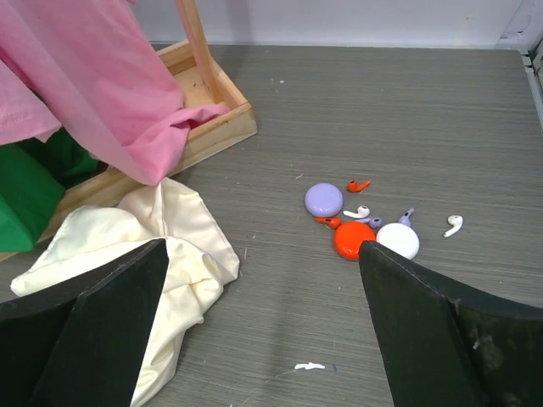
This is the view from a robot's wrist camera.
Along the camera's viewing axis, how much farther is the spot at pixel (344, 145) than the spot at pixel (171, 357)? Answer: 0.156 m
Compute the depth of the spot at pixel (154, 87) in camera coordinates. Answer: 0.515 m
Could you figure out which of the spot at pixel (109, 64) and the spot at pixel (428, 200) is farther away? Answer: the spot at pixel (109, 64)
